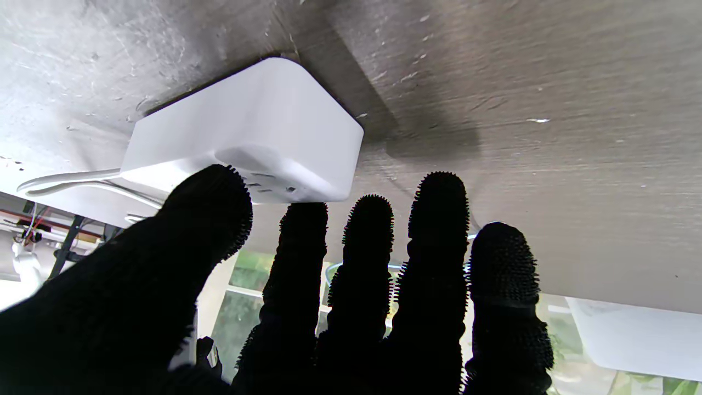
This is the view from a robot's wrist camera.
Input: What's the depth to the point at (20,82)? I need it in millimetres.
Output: Depth: 143 mm.
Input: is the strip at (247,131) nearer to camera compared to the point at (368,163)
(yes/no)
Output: yes
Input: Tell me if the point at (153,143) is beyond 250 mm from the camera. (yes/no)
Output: no
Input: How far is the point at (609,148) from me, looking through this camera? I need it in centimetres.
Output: 9.5 cm from the camera.
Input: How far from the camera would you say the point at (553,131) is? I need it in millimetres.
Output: The depth is 94 mm.
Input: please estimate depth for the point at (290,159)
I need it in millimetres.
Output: Somewhere near 85 mm.
